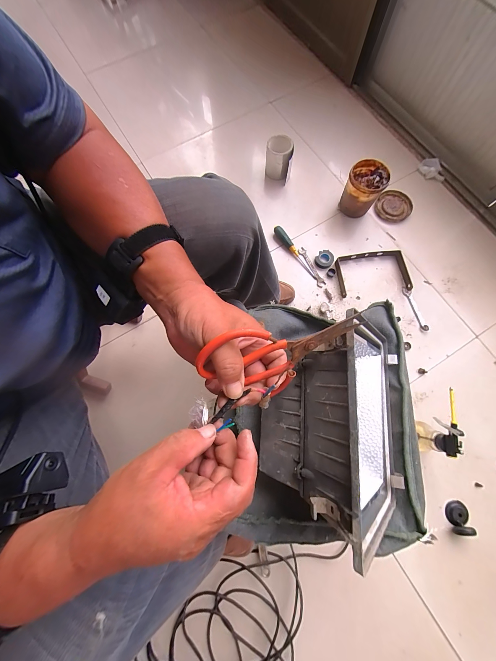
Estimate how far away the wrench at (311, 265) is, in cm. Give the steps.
Edges: (299, 248), (323, 287)
Actual size across the view ≈ 15.7 cm
Size in pixels = √((323 − 299)² + (287 − 248)²) = 46 px
Focal length ≈ 240 px
Depth = focal length × actual size ÷ size in pixels = 240 × 15.7 ÷ 46 = 81.9 cm
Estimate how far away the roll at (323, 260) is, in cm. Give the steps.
Edges: (314, 259), (334, 259)
Actual size across the view ≈ 7.0 cm
Size in pixels = 334 − 314 = 20 px
Depth = focal length × actual size ÷ size in pixels = 240 × 7.0 ÷ 20 = 84.0 cm
